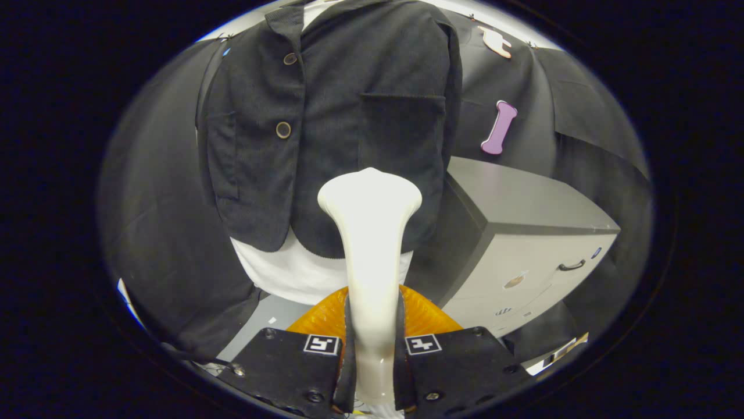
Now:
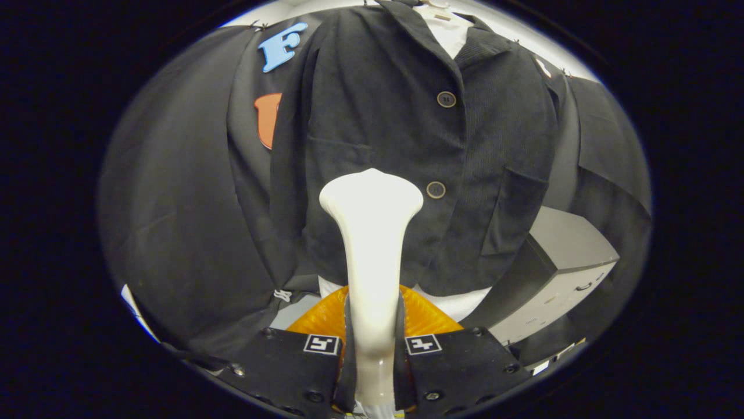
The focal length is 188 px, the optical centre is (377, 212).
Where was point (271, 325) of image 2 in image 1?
[254, 317]
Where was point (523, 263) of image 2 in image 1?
[453, 224]
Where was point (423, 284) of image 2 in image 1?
[301, 238]
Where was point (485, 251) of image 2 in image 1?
hidden
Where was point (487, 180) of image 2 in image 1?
[335, 109]
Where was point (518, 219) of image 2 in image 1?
[403, 150]
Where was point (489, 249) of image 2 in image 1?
hidden
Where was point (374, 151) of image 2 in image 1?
[239, 114]
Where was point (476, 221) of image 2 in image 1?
[335, 156]
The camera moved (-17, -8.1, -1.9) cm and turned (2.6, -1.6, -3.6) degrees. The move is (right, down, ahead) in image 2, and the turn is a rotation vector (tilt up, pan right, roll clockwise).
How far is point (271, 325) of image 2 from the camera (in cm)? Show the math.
Same point in image 1: (254, 317)
Lens distortion: too large to triangulate
Depth by eye ≈ 90.1 cm
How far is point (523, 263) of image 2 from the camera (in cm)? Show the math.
Same point in image 1: (453, 224)
Lens distortion: too large to triangulate
Depth by eye ≈ 26.4 cm
